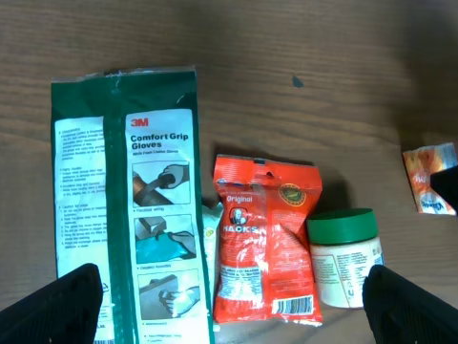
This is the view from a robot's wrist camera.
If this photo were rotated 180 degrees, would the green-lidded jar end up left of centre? Yes.
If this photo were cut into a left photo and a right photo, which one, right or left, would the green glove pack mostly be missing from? Right.
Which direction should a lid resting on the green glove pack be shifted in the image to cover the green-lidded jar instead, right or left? Right.
